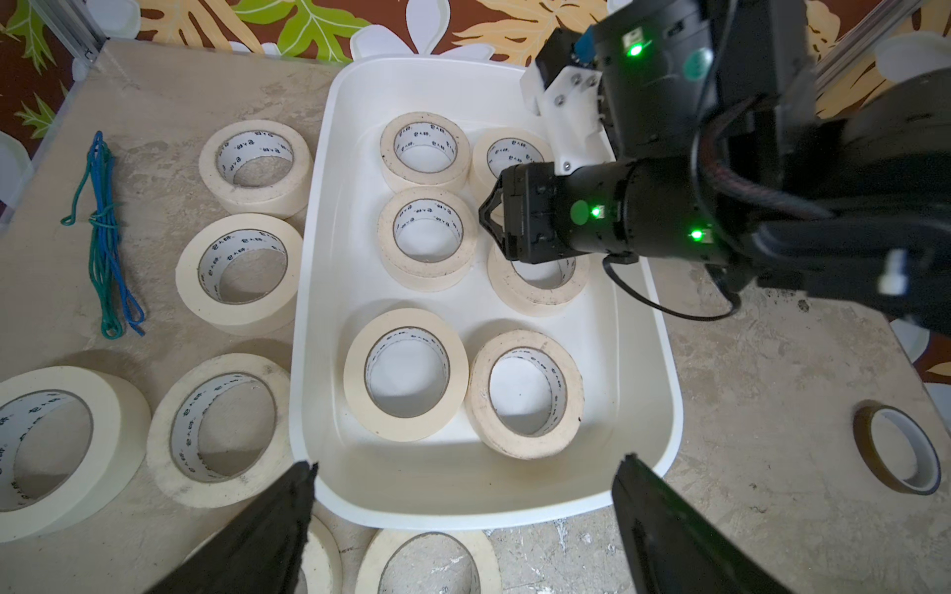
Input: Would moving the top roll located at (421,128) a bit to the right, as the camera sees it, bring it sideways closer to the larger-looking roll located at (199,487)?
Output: no
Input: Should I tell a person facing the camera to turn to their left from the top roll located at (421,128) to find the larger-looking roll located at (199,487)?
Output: no
